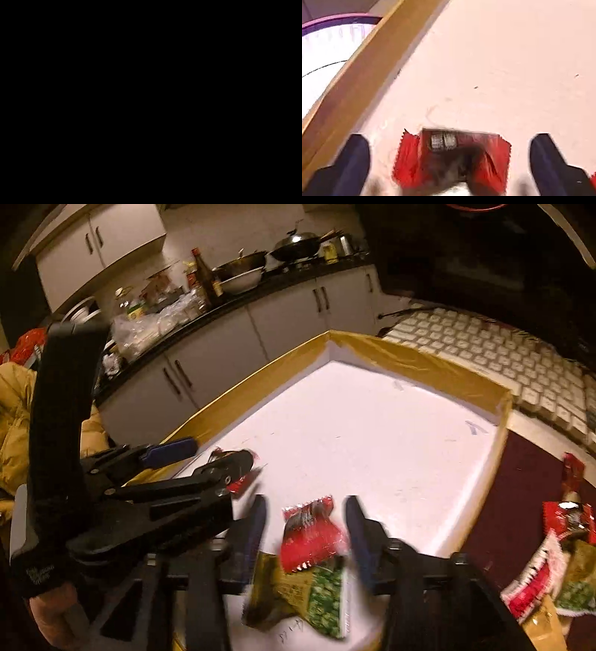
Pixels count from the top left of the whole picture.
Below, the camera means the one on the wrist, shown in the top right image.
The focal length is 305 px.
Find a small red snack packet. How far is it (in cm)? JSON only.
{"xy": [453, 163], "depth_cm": 12.5}
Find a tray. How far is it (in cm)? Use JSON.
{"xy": [562, 42], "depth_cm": 19.6}
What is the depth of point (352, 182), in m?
0.09
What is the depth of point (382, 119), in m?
0.16
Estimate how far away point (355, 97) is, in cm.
14.2
